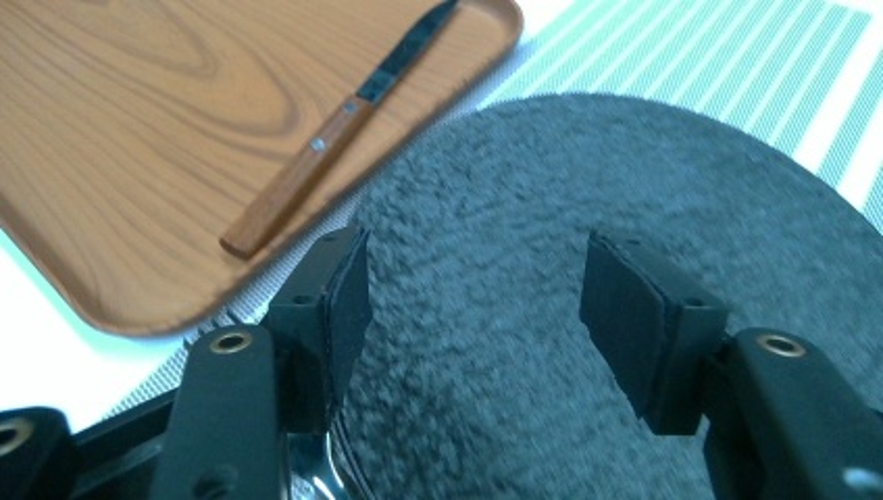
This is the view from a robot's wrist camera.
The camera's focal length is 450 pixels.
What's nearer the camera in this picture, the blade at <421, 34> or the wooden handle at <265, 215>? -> the wooden handle
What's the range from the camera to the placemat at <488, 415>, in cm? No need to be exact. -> 15 cm
